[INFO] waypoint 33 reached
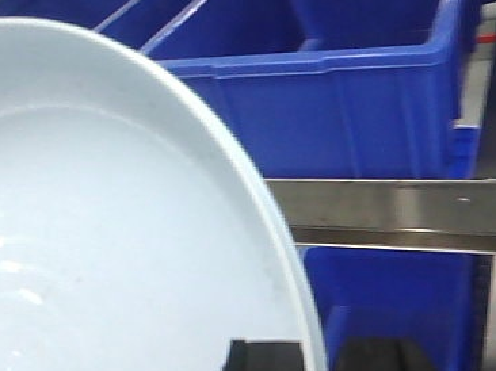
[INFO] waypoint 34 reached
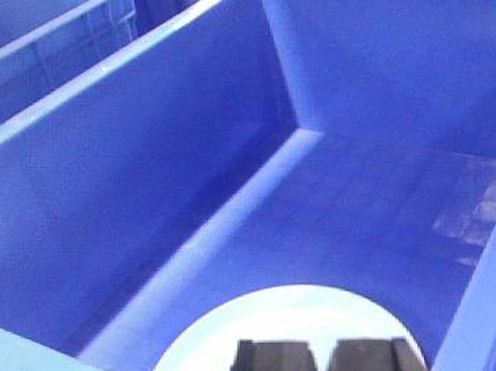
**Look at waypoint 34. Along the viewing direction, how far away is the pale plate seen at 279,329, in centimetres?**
48.0

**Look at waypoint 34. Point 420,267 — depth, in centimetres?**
54.0

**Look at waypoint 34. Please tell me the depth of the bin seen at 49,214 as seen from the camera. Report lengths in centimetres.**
49.3

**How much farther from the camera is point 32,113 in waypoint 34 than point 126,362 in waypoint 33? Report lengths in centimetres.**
31.9

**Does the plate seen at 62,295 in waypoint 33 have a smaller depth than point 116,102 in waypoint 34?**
Yep

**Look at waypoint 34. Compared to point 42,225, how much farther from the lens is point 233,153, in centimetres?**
19.3

